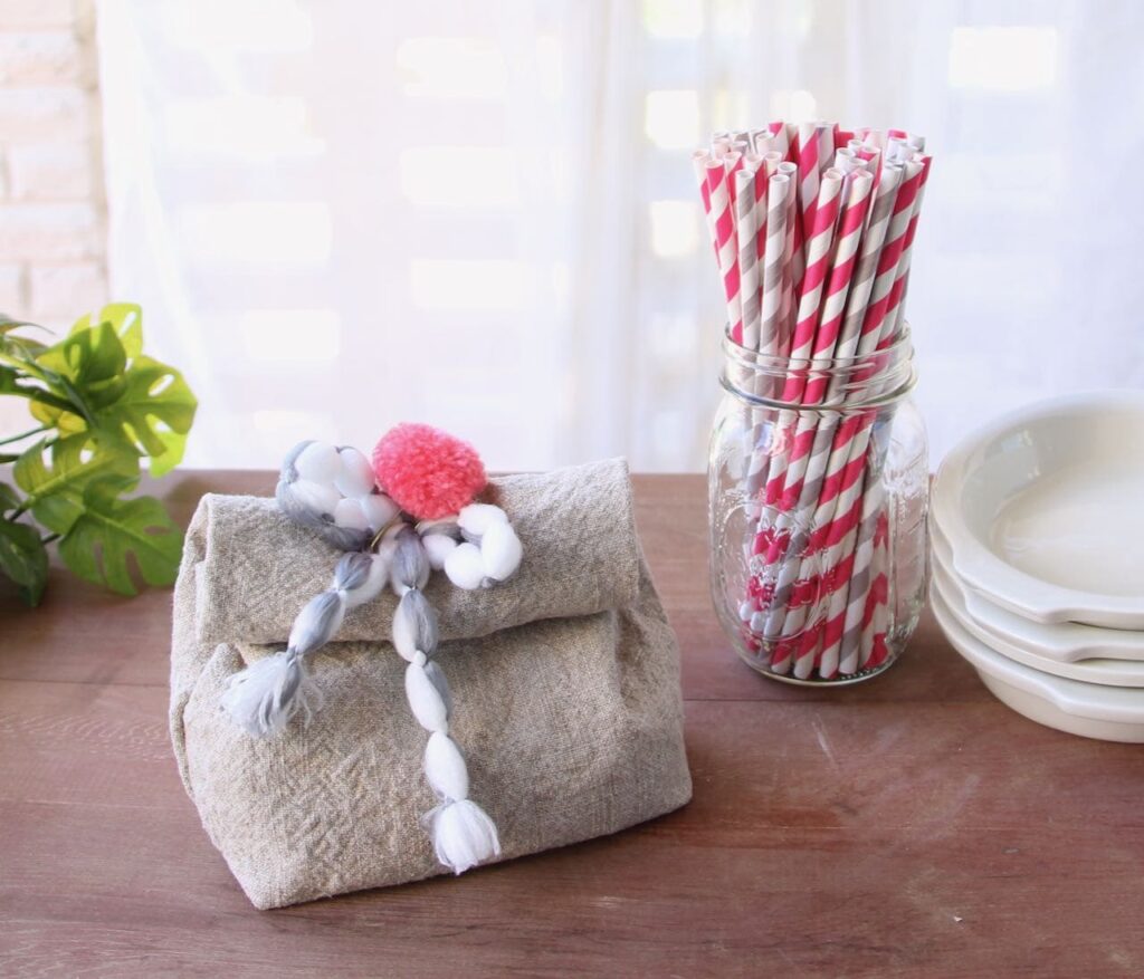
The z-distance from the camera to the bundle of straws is 70.2 centimetres.
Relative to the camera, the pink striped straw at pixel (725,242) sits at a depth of 70.3 centimetres.
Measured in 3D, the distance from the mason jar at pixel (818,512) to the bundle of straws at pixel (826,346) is 6.4 centimetres.
